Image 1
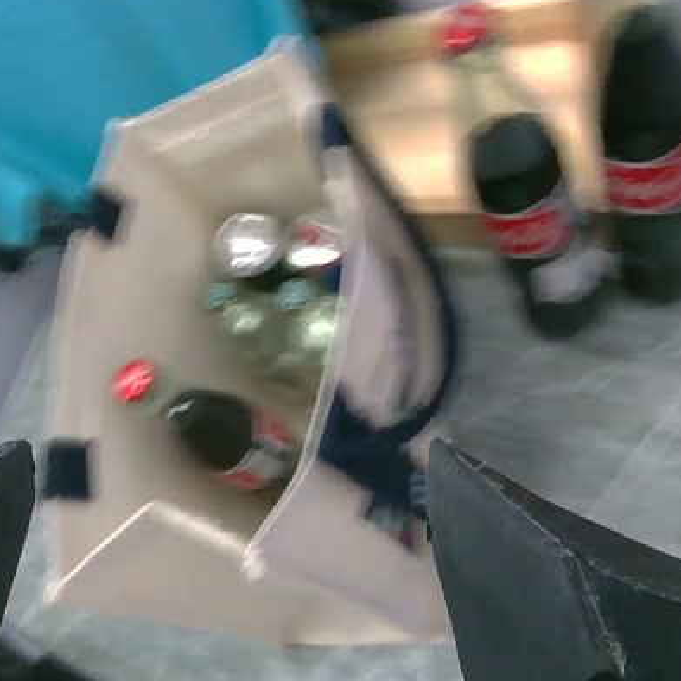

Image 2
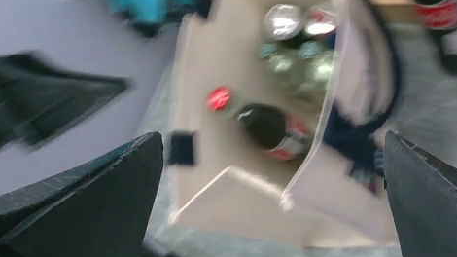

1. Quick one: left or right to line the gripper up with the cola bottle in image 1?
right
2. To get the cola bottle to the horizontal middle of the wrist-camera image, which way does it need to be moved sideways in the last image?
left
